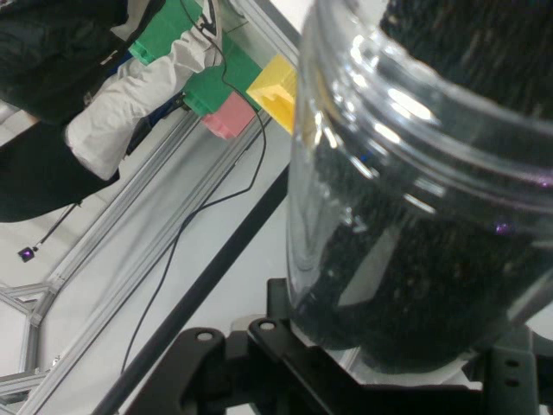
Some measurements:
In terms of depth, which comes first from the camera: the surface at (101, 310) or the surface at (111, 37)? The surface at (111, 37).
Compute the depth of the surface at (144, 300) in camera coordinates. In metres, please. Approximately 1.90m.
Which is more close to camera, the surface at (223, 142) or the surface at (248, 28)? The surface at (248, 28).
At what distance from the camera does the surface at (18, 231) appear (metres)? Approximately 2.85m.
